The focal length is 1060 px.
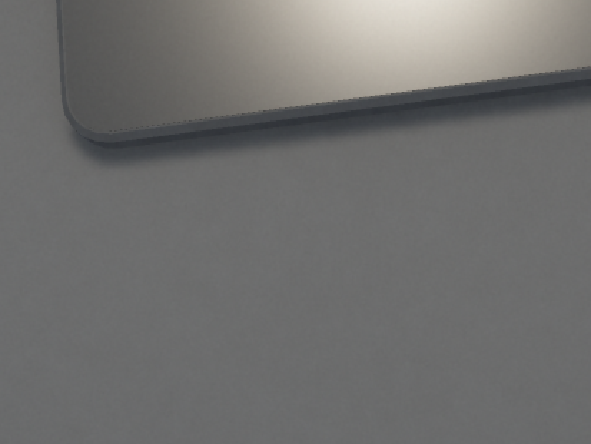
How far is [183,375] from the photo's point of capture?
219 mm

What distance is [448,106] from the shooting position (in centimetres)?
22.4

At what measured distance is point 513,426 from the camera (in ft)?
0.691

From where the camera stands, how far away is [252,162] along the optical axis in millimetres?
226
